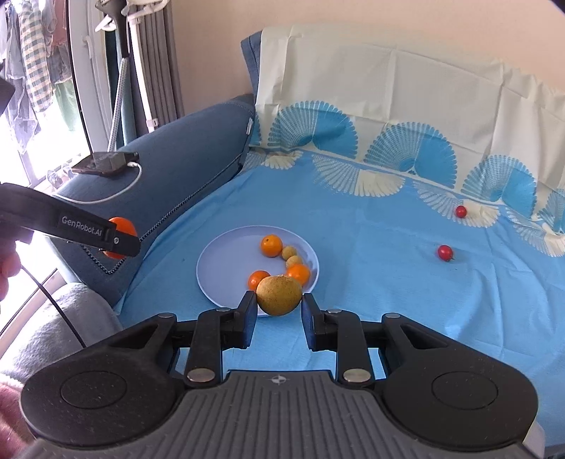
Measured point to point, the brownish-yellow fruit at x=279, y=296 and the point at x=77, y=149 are 258.9 centimeters apart.
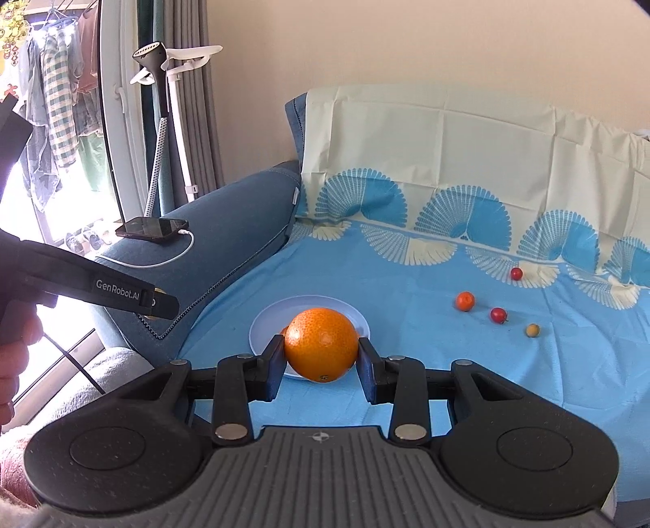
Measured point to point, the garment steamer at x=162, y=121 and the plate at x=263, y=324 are 73.9 centimeters apart.
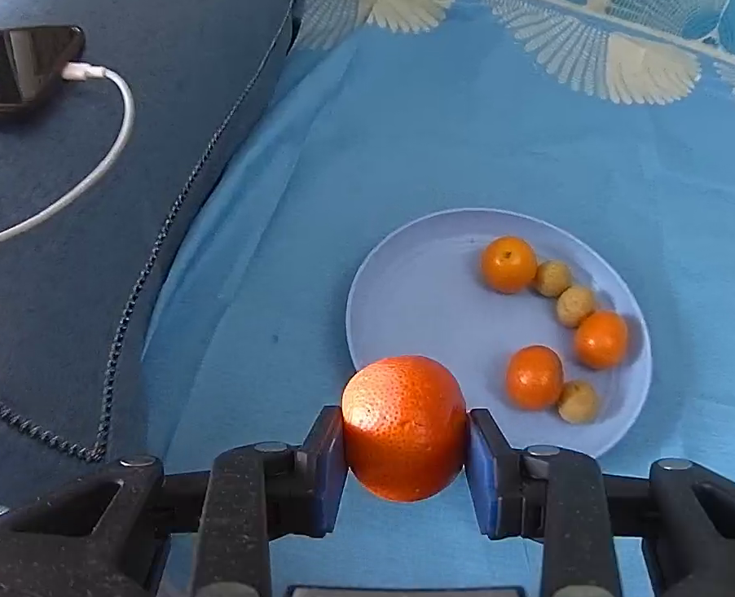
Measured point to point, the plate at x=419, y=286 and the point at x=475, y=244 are 5.5 centimeters apart.
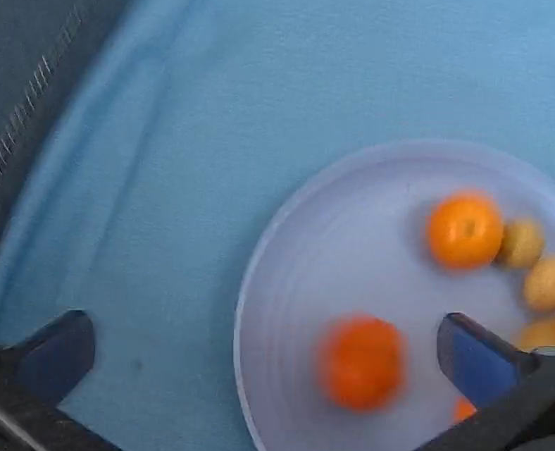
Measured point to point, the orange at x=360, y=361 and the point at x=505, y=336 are 7.7 centimeters apart.
